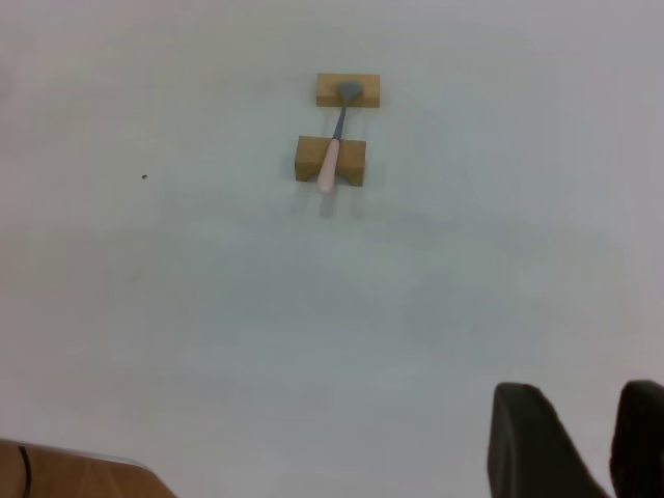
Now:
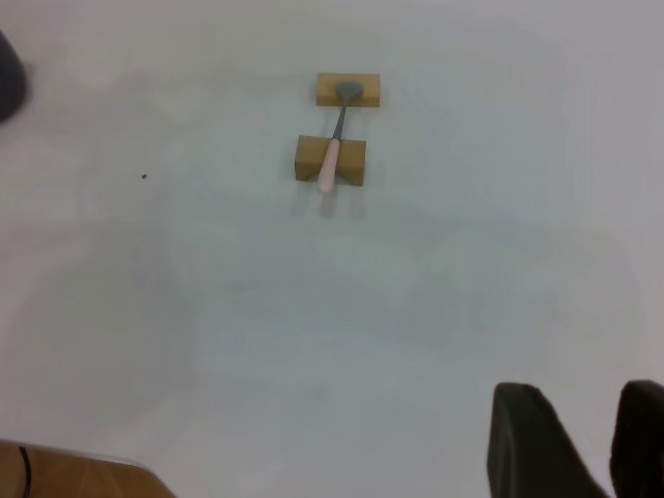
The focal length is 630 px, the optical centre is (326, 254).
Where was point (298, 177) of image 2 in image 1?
[298, 178]
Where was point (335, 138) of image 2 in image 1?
[335, 138]
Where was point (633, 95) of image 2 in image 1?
[633, 96]
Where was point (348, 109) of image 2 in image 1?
[348, 109]
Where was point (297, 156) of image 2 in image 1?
[297, 156]
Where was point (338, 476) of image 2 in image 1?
[338, 476]
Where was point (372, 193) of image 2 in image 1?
[372, 193]
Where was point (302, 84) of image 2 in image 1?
[302, 85]
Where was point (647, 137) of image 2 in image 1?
[647, 138]
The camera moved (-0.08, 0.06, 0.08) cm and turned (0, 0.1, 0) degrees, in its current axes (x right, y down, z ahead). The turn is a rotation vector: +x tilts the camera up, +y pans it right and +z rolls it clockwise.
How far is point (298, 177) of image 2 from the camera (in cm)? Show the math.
In image 1: (298, 178)
Lens distortion: small
With the camera's turn undone = (298, 178) rotated by (0, -0.1, 0) degrees = (297, 178)
Parallax in x = 297 - 298 = -1 px, too small to triangulate
Depth by eye: about 56.2 cm
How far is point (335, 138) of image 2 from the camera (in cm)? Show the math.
In image 1: (335, 138)
Lens distortion: small
With the camera's turn undone = (335, 138) rotated by (0, -0.1, 0) degrees = (334, 138)
Parallax in x = 334 - 335 = -1 px, too small to triangulate
Depth by eye: about 55.2 cm
